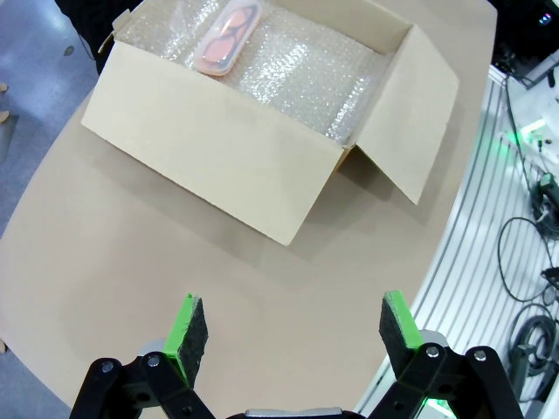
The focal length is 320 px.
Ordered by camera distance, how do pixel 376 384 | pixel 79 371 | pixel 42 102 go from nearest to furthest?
pixel 79 371
pixel 376 384
pixel 42 102

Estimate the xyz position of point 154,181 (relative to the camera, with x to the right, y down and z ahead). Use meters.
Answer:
(-0.173, -0.046, 0.413)

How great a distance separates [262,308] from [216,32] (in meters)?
0.415

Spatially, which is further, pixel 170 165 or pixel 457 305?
pixel 457 305

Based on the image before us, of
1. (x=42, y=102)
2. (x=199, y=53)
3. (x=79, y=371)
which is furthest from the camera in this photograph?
(x=42, y=102)

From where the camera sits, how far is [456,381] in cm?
8.8

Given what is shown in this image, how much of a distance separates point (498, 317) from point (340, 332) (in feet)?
1.429

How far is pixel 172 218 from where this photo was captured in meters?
0.405

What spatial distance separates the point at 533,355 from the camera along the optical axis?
19.43 inches

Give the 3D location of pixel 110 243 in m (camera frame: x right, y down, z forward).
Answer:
(-0.231, 0.041, 0.391)

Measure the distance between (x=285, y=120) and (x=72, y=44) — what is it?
196.3 cm

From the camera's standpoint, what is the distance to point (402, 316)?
0.117m

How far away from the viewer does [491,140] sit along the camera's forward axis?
2.101 feet

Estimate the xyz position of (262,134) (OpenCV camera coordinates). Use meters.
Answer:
(-0.018, -0.088, 0.341)

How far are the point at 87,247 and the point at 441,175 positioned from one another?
1.756ft

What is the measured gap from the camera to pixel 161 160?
1.186 feet

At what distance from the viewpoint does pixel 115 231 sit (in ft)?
1.295

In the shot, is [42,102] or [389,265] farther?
[42,102]

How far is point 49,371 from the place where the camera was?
34.1cm

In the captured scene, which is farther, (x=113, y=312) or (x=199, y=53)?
(x=199, y=53)

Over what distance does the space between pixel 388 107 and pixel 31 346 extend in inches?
23.71

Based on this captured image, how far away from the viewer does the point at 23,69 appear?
140.9 centimetres

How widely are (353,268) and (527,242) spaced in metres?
0.538
